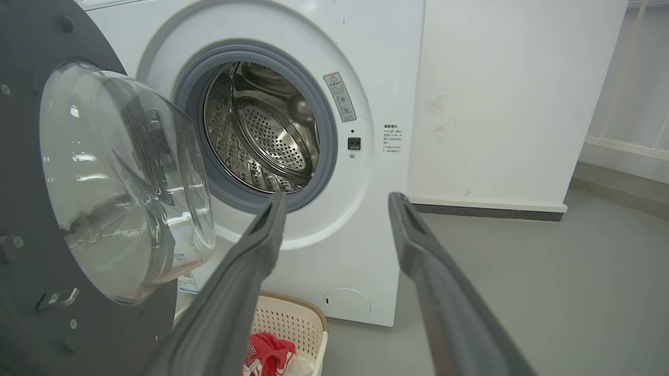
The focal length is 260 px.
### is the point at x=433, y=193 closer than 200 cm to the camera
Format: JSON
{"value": true}

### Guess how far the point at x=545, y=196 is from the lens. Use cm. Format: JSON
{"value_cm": 100.6}

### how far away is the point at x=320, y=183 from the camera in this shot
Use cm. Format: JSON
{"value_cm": 50.9}

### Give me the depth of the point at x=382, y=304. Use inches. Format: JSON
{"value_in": 23.8}

